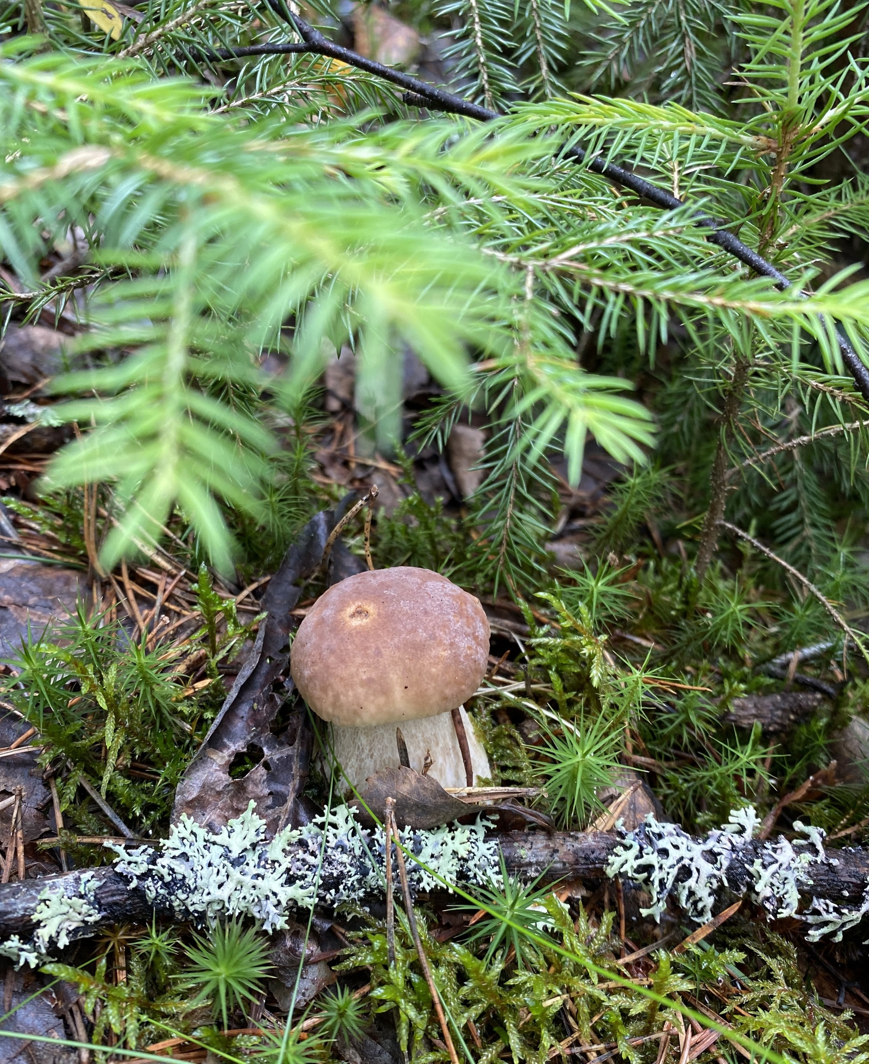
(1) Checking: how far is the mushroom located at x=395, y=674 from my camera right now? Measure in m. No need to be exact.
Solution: That's 0.27 m.
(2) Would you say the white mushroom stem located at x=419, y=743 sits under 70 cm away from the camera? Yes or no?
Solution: Yes
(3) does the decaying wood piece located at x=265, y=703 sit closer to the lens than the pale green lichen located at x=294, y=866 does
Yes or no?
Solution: No
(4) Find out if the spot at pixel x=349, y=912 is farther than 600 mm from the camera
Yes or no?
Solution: No
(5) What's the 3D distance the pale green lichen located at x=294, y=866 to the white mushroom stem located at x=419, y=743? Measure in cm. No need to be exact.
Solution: Roughly 5 cm.
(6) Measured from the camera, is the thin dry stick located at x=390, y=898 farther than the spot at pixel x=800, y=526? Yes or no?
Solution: No
